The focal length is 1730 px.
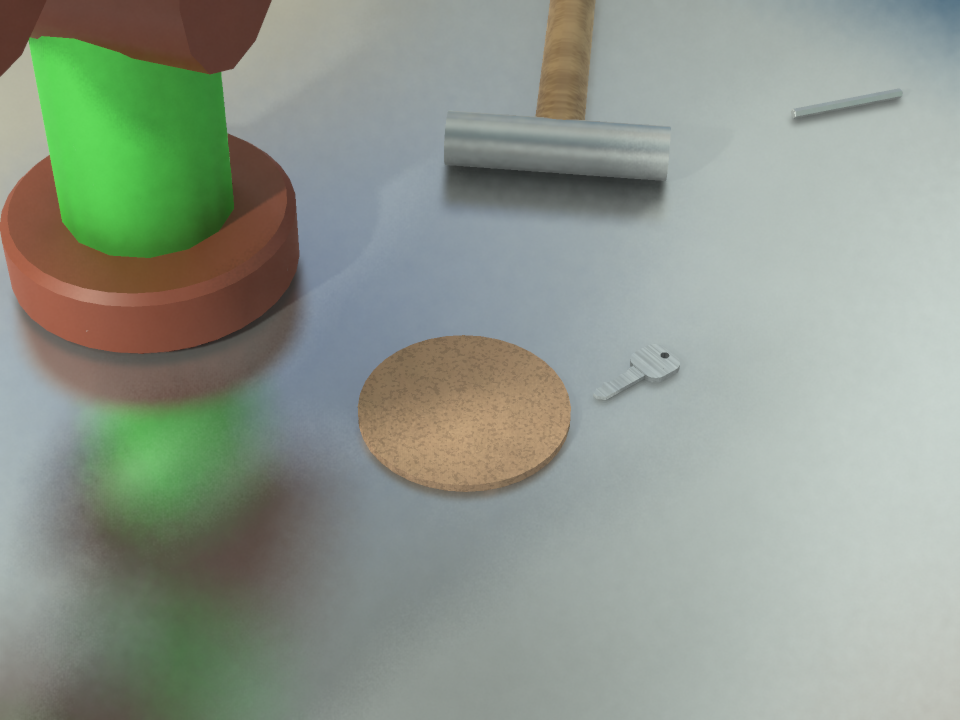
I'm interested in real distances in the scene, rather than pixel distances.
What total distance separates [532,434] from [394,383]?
0.216ft

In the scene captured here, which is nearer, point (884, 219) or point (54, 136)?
point (54, 136)

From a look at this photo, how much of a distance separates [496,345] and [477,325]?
0.065 feet

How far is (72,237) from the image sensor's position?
76.1 centimetres

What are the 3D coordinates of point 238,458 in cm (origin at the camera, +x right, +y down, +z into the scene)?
(-10.0, 4.1, 71.3)

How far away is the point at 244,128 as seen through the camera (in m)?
0.884

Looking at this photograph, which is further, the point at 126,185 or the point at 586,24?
the point at 586,24

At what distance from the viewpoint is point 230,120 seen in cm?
88.9

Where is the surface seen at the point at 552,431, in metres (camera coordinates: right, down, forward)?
(0.030, 0.030, 0.723)

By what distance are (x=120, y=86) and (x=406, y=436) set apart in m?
0.183

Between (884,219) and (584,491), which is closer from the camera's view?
(584,491)

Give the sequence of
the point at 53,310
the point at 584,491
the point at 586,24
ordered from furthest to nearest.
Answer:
the point at 586,24 → the point at 53,310 → the point at 584,491

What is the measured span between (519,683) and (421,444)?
124 millimetres

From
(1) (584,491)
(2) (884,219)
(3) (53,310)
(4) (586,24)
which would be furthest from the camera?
(4) (586,24)

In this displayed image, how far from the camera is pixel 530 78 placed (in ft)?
3.024

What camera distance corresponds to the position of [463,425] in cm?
72.4

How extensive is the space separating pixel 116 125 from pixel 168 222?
0.055 metres

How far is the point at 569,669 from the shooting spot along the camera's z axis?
638mm

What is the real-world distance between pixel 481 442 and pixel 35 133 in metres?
0.315

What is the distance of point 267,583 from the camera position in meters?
0.665

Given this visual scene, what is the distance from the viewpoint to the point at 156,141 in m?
0.714

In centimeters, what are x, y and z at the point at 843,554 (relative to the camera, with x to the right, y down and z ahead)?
(14.4, 7.7, 68.1)

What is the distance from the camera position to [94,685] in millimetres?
629
